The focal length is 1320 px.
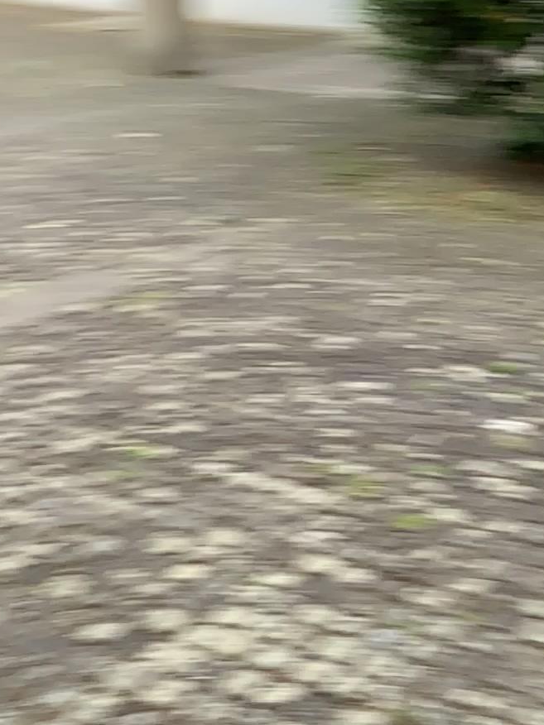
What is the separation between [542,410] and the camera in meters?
4.03

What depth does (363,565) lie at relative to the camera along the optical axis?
10.2 feet

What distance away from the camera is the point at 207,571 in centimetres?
309

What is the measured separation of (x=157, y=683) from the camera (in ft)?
8.66

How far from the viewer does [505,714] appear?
2.48m

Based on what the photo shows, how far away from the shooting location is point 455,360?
450 cm

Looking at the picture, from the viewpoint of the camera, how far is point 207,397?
4.19 m

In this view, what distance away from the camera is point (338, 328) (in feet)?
15.9

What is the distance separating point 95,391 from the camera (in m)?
4.25
